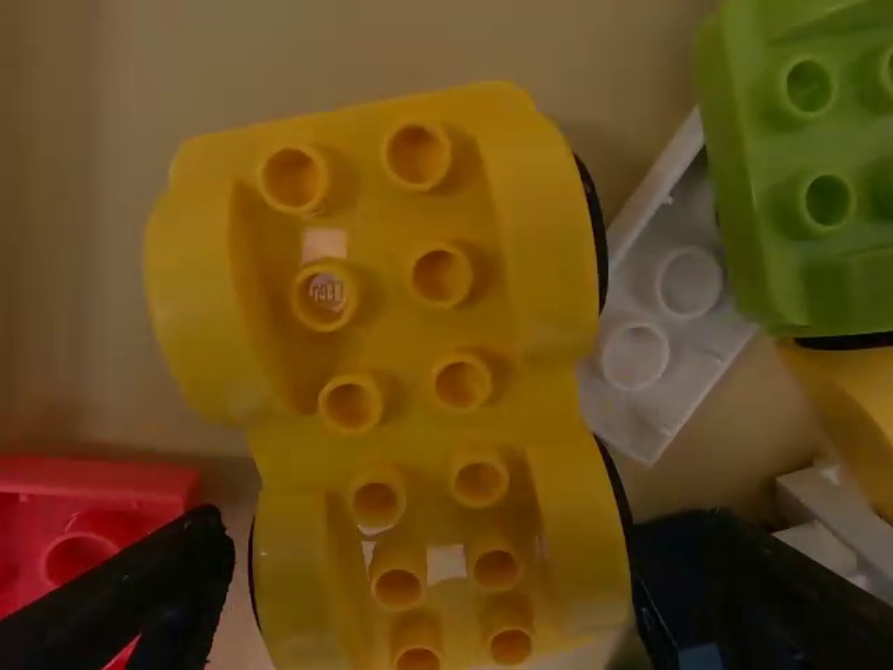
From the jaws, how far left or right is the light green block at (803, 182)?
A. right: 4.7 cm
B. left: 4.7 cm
A
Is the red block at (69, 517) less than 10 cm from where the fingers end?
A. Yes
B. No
A
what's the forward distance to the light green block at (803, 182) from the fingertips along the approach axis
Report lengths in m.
0.007 m
